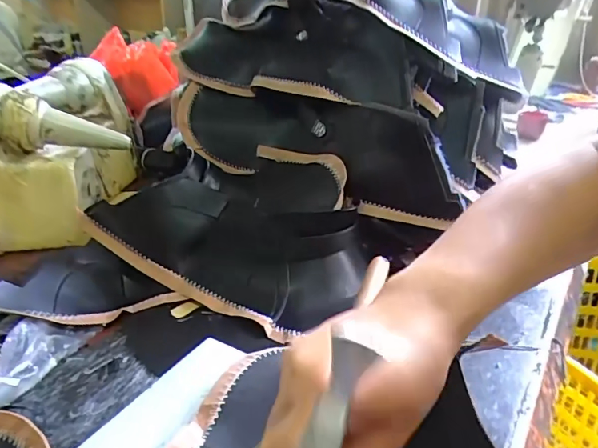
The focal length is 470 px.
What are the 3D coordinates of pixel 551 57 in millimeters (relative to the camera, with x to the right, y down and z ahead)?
(721, -478, 1360)

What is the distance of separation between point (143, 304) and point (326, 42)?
0.42 meters

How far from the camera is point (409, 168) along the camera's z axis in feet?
1.85

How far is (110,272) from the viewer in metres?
0.55

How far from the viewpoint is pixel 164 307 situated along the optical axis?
0.50 metres

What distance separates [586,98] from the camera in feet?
4.99

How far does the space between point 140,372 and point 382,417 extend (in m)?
0.26

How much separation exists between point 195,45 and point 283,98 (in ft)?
0.65

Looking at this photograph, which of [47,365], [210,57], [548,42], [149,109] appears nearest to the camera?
[47,365]

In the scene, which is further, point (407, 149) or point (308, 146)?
point (308, 146)

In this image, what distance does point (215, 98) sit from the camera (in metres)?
0.68

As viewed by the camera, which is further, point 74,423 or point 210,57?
point 210,57

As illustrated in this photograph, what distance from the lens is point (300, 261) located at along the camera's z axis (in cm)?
50.5

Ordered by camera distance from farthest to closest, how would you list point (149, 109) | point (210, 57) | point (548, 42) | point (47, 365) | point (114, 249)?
point (548, 42), point (149, 109), point (210, 57), point (114, 249), point (47, 365)

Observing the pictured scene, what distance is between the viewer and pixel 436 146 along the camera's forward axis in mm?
540

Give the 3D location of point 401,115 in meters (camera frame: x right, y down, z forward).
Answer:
(0.116, -0.123, 0.535)

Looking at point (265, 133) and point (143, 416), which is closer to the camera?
point (143, 416)

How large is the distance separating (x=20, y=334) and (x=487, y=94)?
0.60m

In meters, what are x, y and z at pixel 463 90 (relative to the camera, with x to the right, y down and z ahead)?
(0.209, -0.170, 0.604)

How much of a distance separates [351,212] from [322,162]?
87 mm

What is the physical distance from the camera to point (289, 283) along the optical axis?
48.0 centimetres

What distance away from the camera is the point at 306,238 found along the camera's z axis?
504 mm

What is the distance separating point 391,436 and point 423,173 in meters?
0.39
